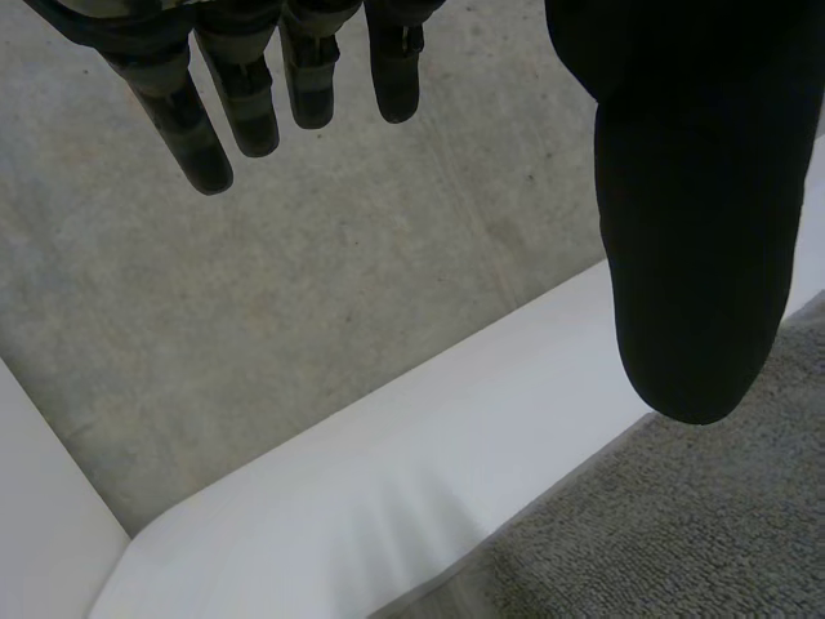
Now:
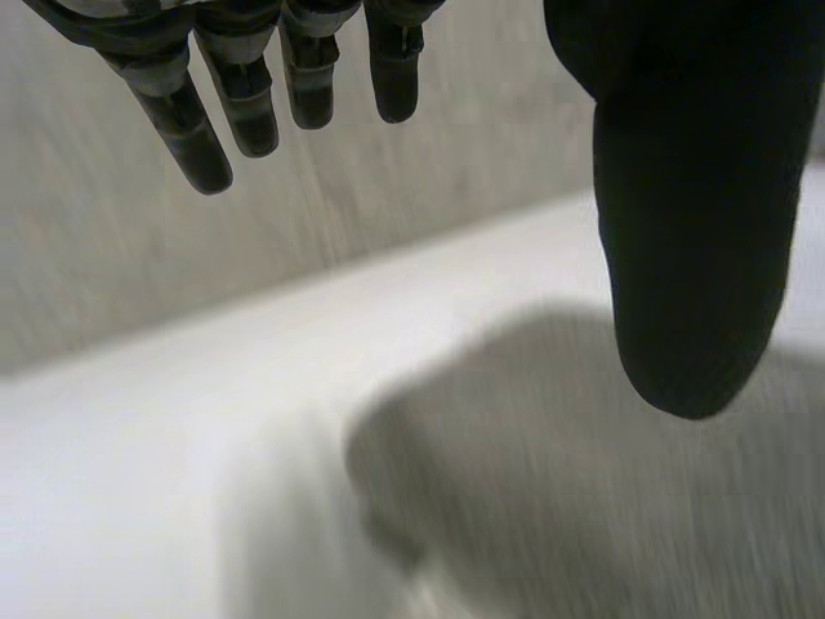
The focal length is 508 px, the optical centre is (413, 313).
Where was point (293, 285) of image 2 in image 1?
[477, 329]
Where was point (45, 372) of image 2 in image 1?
[276, 450]
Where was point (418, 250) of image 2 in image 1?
[591, 271]
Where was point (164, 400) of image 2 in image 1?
[414, 448]
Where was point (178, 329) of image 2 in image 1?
[383, 390]
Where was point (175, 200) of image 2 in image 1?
[362, 269]
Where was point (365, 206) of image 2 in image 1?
[531, 239]
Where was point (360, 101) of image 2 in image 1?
[508, 140]
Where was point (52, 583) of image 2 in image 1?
out of view
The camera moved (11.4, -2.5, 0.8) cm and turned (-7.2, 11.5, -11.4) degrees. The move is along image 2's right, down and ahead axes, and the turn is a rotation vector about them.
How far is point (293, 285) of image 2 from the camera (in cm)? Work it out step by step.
In image 1: (477, 329)
Lens distortion: small
Without the rotation = (477, 329) rotated by (7.2, -11.5, 11.4) degrees = (377, 267)
Disparity in x = 377 - 293 = 84 px
Pixels from centre = 377 - 413 = -36 px
Depth = (focal length · move right - pixels from centre · move ahead) / disparity = (508 · 11.4 - (-36) · 0.8) / 84 = (5791.2 - (-28.8)) / 84 = 5820 / 84 = 69.3 cm
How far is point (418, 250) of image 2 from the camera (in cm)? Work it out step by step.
In image 1: (591, 271)
Lens distortion: small
Without the rotation = (591, 271) rotated by (7.2, -11.5, 11.4) degrees = (496, 235)
Disparity in x = 496 - 418 = 78 px
Pixels from centre = 496 - 413 = 83 px
Depth = (focal length · move right - pixels from centre · move ahead) / disparity = (508 · 11.4 - 83 · 0.8) / 78 = (5791.2 - 66.4) / 78 = 5724.8 / 78 = 73.4 cm
